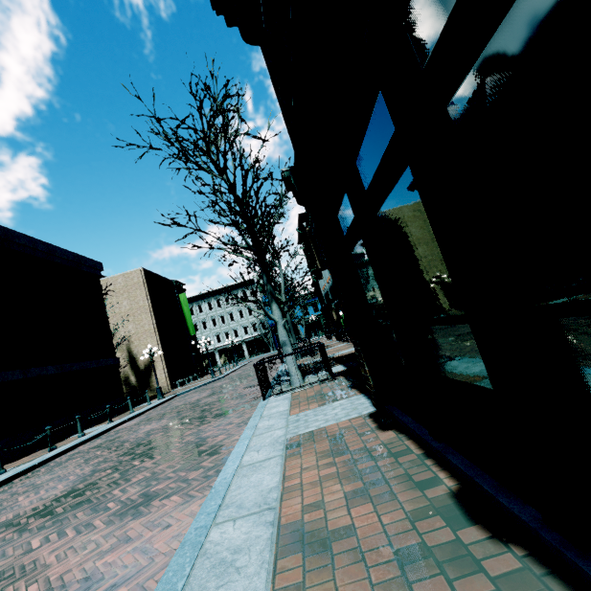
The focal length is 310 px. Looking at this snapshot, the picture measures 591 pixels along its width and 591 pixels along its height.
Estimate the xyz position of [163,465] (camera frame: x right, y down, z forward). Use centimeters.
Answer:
(-245, 316, 567)

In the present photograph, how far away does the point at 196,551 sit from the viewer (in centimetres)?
250

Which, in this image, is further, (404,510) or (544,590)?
(404,510)

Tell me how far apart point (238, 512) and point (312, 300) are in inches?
2029

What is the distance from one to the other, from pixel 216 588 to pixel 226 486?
1586 millimetres

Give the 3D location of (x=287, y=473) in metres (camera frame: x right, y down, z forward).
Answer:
(-0.09, 2.03, 3.51)

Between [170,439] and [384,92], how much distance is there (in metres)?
8.56

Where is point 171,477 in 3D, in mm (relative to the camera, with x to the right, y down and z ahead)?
(-1984, 2922, 4918)

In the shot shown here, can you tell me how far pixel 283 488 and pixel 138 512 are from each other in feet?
7.18

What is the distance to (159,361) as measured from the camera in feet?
91.0

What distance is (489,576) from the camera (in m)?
1.63

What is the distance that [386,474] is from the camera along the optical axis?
2878 millimetres

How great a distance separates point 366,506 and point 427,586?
2.82 ft

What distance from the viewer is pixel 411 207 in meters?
2.42

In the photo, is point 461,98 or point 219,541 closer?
point 461,98

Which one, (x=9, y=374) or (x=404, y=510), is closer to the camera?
(x=404, y=510)

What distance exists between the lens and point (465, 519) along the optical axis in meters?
2.05

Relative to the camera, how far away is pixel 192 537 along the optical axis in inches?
107

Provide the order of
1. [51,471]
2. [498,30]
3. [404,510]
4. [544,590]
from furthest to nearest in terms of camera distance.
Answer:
[51,471]
[404,510]
[544,590]
[498,30]

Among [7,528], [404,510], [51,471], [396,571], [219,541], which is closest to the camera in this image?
[396,571]

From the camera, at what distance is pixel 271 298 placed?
9.64 meters

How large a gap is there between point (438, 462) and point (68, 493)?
664 cm

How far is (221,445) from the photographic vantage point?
5853 millimetres
